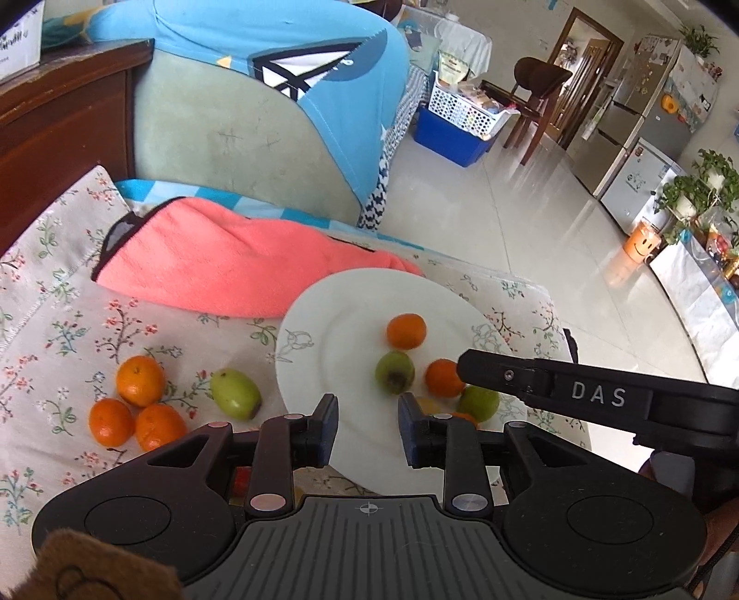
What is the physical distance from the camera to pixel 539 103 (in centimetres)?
195.9

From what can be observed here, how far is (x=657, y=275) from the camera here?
5.695 feet

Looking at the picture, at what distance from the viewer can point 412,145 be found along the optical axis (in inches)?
62.27

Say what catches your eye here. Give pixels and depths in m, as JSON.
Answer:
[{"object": "white plate", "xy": [324, 333], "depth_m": 0.256}, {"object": "green fruit", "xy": [236, 393], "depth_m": 0.193}, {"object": "pink towel", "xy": [231, 263], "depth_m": 0.254}]

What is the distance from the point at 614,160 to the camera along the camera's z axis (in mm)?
2063

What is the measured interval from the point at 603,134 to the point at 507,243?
2347mm

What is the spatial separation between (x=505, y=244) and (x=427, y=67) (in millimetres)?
1028

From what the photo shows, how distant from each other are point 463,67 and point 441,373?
62.80 inches

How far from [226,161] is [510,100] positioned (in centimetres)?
198.5

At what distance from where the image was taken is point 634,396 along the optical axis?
0.276 ft

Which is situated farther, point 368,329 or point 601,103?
point 601,103

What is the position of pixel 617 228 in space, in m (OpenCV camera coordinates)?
(1.884, -0.696, 2.082)

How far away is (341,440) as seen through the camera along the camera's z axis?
204mm

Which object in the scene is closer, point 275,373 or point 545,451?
point 545,451

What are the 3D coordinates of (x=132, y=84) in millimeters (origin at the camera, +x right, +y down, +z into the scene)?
(-287, -283, 267)

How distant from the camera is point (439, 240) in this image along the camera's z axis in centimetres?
106.5

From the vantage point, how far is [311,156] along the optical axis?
0.337m

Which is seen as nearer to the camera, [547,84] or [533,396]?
[533,396]
